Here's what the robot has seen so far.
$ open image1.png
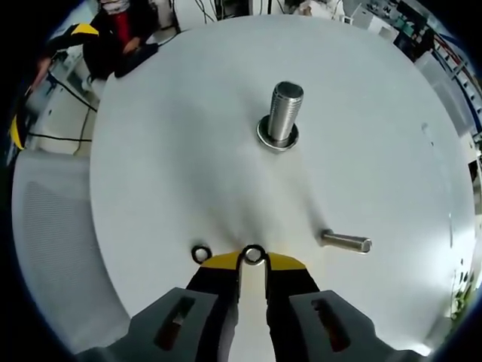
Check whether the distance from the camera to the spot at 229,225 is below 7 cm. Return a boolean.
False
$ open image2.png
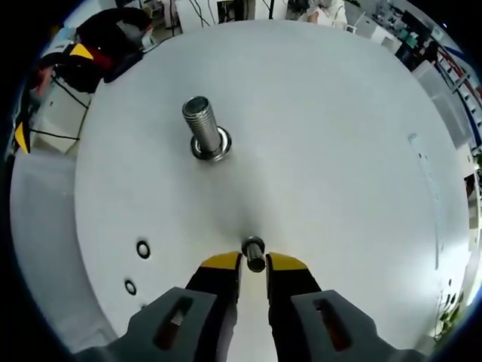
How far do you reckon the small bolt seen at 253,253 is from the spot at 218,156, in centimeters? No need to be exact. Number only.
8
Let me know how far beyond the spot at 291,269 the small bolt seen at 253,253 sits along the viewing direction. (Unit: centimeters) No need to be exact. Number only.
3
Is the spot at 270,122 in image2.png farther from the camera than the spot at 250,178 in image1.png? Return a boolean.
True
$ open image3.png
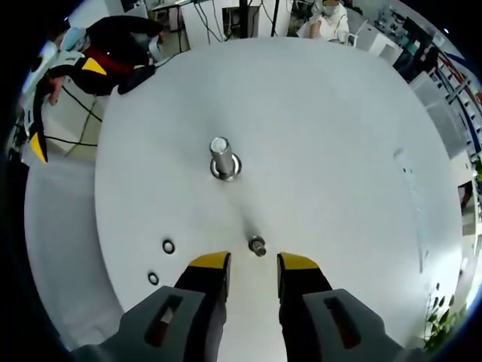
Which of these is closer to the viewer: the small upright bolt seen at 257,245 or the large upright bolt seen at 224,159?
large upright bolt
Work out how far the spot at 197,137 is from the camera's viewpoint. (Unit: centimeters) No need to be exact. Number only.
22
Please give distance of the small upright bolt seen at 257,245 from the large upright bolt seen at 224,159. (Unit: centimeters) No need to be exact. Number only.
10
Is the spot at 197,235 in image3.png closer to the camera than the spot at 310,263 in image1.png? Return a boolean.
False
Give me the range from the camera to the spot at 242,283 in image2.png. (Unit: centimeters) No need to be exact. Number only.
12
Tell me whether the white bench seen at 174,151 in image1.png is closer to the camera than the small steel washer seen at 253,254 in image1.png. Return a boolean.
False
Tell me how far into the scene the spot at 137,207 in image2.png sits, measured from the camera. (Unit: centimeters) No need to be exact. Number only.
14
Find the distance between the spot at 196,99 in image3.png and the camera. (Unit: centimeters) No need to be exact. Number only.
24
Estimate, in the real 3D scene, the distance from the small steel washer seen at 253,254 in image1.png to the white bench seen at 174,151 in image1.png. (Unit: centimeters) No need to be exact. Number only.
12
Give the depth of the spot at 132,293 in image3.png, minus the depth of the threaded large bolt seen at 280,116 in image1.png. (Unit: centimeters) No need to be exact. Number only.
5
